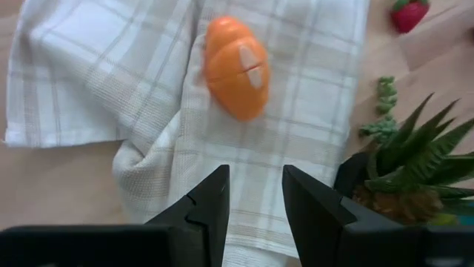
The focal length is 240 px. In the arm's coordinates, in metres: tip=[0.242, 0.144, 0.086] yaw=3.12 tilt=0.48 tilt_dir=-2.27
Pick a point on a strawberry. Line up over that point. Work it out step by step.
Strawberry: at (405, 17)
Where the gripper would land: (220, 162)
Offset right in the image ~ 0.203 m
Offset up in the image ~ 0.146 m
Image right, in the arm's axes = (cos(yaw), sin(yaw)) = (cos(3.12), sin(3.12)) = (-1.000, 0.022)
Image up, in the arm's axes = (-sin(yaw), cos(yaw)) = (-0.022, -1.000)
Move = offset right * image right + offset up * image up = 0.203 * (-1.000, 0.022) + 0.146 * (-0.022, -1.000) = (-0.206, -0.142) m
Target = tip + move = (0.242, 0.144) + (-0.206, -0.142) = (0.036, 0.002) m
Distance to move = sqrt((-0.206)**2 + (-0.142)**2) = 0.250 m
Lined up before moving (within 0.02 m)? 0.250 >= 0.02, so no
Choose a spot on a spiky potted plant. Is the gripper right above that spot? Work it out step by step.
Spiky potted plant: at (397, 177)
Where the gripper would land: (220, 162)
Offset right in the image ~ 0.103 m
Offset up in the image ~ -0.008 m
Image right, in the arm's axes = (cos(yaw), sin(yaw)) = (cos(3.12), sin(3.12)) = (-1.000, 0.022)
Image up, in the arm's axes = (-sin(yaw), cos(yaw)) = (-0.022, -1.000)
Move = offset right * image right + offset up * image up = 0.103 * (-1.000, 0.022) + (-0.008) * (-0.022, -1.000) = (-0.103, 0.010) m
Target = tip + move = (0.242, 0.144) + (-0.103, 0.010) = (0.139, 0.154) m
Distance to move = sqrt((-0.103)**2 + 0.010**2) = 0.103 m
Lined up (within 0.02 m)? 0.103 >= 0.02, so no
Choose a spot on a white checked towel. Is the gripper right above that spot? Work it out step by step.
White checked towel: at (107, 84)
Where the gripper would land: (220, 162)
Offset right in the image ~ -0.077 m
Offset up in the image ~ 0.053 m
Image right, in the arm's axes = (cos(yaw), sin(yaw)) = (cos(3.12), sin(3.12)) = (-1.000, 0.022)
Image up, in the arm's axes = (-sin(yaw), cos(yaw)) = (-0.022, -1.000)
Move = offset right * image right + offset up * image up = -0.077 * (-1.000, 0.022) + 0.053 * (-0.022, -1.000) = (0.076, -0.055) m
Target = tip + move = (0.242, 0.144) + (0.076, -0.055) = (0.318, 0.089) m
Distance to move = sqrt(0.076**2 + (-0.055)**2) = 0.094 m
Lined up (within 0.02 m)? 0.094 >= 0.02, so no
